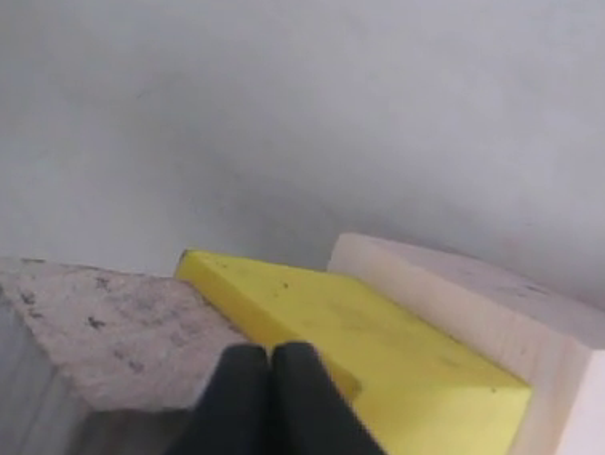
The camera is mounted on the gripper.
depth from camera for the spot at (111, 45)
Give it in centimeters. Around 49.6 centimeters.
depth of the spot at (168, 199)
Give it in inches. Around 16.8 inches.
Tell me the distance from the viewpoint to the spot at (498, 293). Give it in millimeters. Around 205 millimeters.
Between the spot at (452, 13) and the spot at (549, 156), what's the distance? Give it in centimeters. Around 7.4 centimeters.
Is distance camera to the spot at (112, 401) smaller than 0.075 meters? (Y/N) N.
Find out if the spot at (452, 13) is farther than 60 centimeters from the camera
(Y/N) N.
